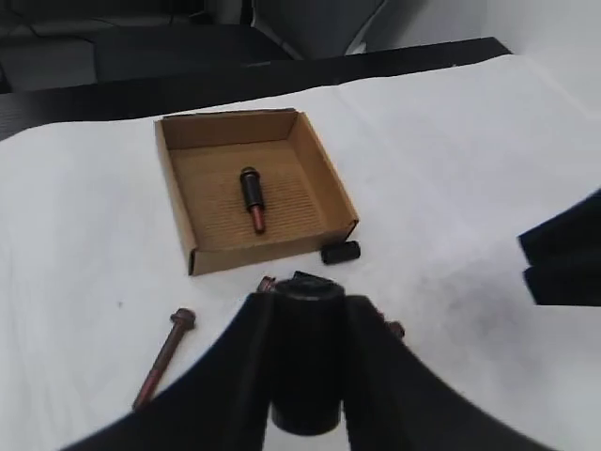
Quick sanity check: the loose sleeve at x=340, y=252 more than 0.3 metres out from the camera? yes
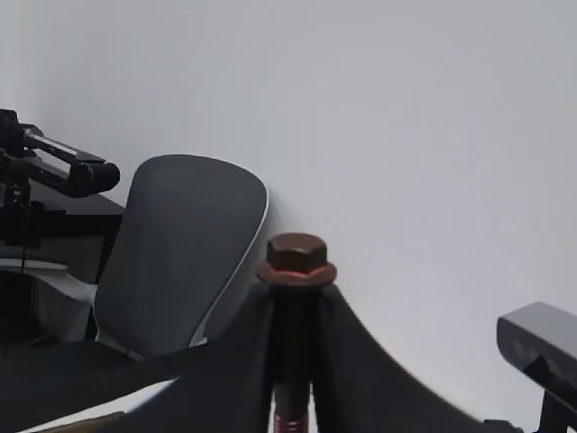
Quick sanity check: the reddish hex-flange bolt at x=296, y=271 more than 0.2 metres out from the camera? no
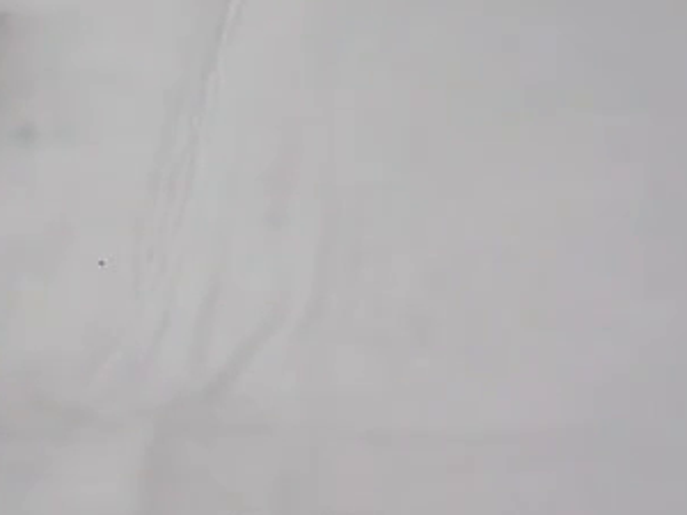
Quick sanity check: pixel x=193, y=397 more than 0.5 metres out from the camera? no
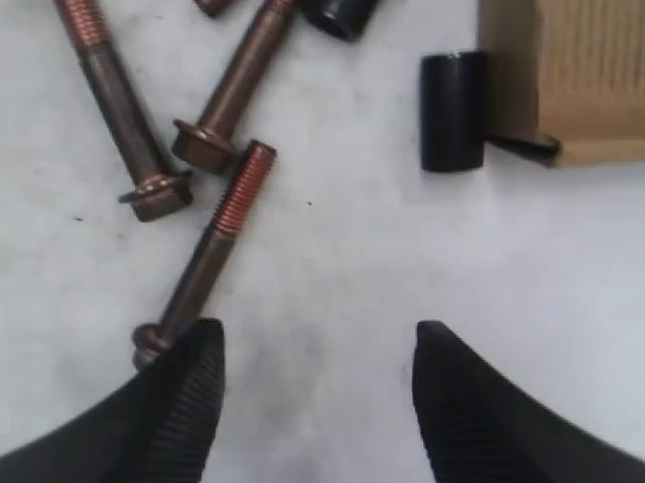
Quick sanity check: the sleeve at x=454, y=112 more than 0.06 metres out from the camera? yes
